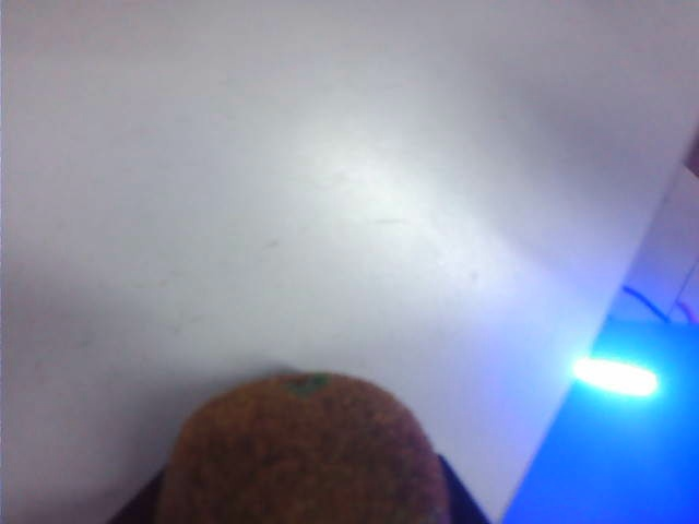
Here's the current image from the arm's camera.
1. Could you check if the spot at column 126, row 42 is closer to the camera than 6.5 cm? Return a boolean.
False
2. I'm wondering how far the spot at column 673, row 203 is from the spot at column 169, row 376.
It's about 13.6 cm.
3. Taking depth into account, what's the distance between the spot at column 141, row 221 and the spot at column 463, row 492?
Close to 7.8 cm.
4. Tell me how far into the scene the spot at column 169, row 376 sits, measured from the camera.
Its depth is about 10.1 cm.
